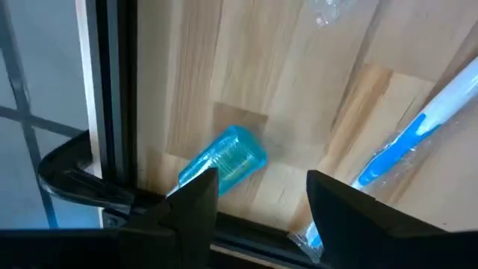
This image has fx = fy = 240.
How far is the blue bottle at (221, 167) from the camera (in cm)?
16.5
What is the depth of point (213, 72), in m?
0.15
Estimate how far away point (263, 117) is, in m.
0.16
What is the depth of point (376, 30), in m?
0.12
